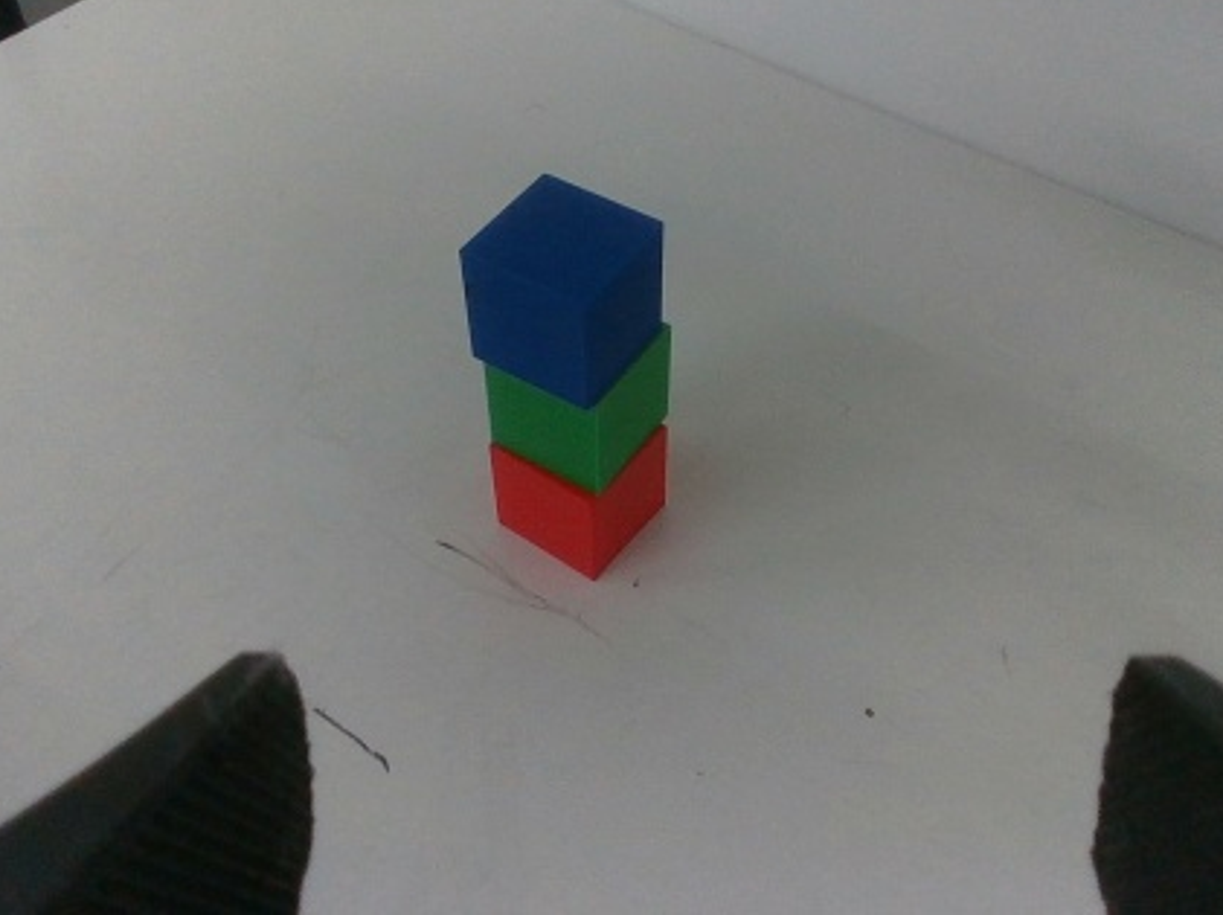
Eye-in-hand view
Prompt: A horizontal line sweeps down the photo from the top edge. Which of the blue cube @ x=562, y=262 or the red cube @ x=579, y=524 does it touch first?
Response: The blue cube.

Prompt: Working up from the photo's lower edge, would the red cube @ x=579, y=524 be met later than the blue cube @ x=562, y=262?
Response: No.

